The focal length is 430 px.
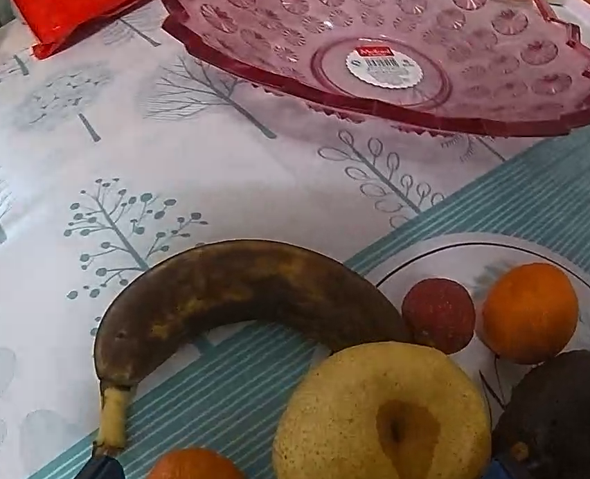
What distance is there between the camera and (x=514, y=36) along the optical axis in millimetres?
270

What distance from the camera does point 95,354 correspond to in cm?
15.8

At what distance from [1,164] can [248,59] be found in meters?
0.18

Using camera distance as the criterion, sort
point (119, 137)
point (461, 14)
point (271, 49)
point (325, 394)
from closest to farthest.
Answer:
point (325, 394) → point (119, 137) → point (271, 49) → point (461, 14)

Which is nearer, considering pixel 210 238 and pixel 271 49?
pixel 210 238

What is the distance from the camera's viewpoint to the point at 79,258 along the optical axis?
8.04 inches

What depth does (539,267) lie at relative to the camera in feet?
0.54

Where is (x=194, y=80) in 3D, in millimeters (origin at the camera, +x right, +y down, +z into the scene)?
(-69, -115, 282)

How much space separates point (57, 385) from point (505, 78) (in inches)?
12.88

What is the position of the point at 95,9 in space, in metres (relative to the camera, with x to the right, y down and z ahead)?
(-0.173, -0.219, 0.315)

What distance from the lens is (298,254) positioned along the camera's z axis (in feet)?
0.56

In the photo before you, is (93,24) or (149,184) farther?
(93,24)

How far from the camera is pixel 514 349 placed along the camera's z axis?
0.514ft

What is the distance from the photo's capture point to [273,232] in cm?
21.1

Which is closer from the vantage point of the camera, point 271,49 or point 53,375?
point 53,375

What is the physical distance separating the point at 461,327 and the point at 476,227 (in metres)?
0.08

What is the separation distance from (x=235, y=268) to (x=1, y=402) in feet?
0.45

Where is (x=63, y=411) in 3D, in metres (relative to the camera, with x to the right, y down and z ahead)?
(-0.107, 0.072, 0.161)

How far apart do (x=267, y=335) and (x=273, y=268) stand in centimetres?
3.5

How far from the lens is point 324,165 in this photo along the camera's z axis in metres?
0.24

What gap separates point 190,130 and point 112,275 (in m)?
0.10

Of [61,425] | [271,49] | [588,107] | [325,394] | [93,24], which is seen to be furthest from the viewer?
[93,24]

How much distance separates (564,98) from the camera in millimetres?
199
